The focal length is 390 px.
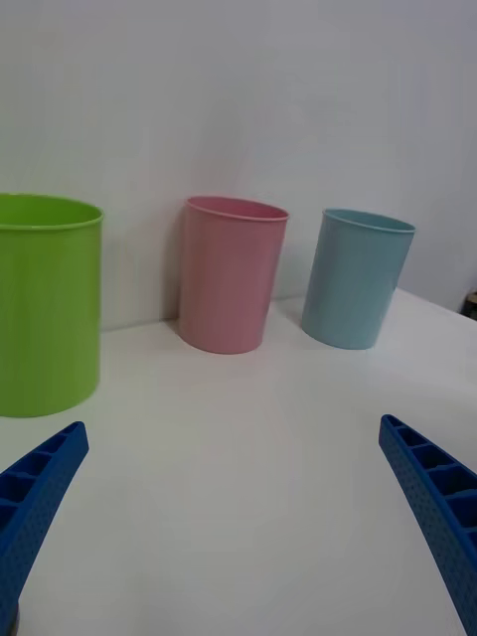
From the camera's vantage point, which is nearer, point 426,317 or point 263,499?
point 263,499

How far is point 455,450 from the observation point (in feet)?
1.52

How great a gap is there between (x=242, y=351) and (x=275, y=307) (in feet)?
0.68

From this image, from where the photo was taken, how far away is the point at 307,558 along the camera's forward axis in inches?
12.64

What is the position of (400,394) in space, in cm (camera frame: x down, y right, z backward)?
(11.0, 24.4, -57.9)

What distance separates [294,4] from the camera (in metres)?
0.60

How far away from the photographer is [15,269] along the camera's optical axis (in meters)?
0.36

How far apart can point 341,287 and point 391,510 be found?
0.37 meters

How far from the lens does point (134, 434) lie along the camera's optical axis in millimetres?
437

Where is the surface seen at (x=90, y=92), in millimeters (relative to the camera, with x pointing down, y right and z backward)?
(-289, -186, -492)

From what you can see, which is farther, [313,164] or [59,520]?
[313,164]

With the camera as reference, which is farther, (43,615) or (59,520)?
(59,520)

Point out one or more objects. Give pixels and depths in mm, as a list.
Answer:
- green bin [45, 303]: 387 mm
- pink bin [230, 275]: 563 mm
- light blue bin [353, 278]: 647 mm

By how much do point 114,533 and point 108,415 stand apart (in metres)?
0.16

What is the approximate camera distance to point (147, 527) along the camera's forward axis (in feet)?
1.10

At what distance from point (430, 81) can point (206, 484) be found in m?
0.91

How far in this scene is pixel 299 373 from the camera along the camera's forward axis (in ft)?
1.98

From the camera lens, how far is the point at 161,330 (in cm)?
66.5
